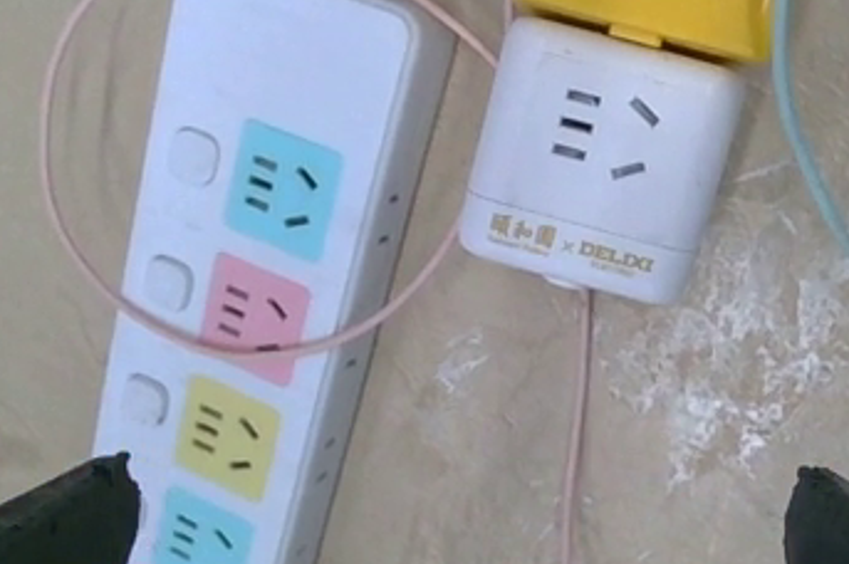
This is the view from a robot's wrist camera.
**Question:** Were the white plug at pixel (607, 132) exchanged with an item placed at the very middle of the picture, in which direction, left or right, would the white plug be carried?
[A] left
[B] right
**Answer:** [A] left

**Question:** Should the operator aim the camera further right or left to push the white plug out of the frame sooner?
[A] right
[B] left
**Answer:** [B] left

